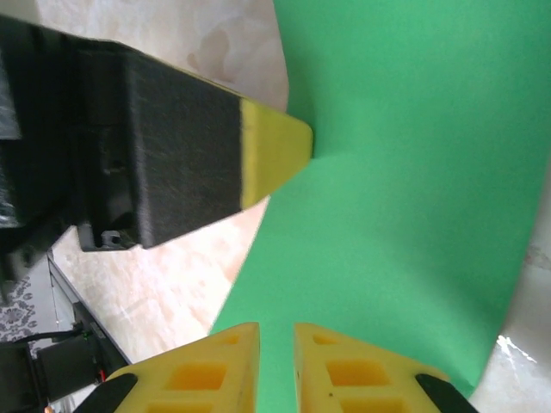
Q: Tell me the distance between the camera and the spot at (45,157).
[A] 4.5 cm
[B] 7.4 cm
A: B
Q: what is distance of the spot at (170,250) to the camera
[A] 45.1 cm
[B] 23.8 cm
[C] 12.5 cm
[D] 6.6 cm
A: B
Q: What's the distance to the spot at (309,195) from the camera position?
[A] 7.7 cm
[B] 13.7 cm
[C] 24.4 cm
A: B
Q: How far away does the spot at (430,324) sit from the point where this was shot?
[A] 23.7 cm
[B] 10.8 cm
A: B
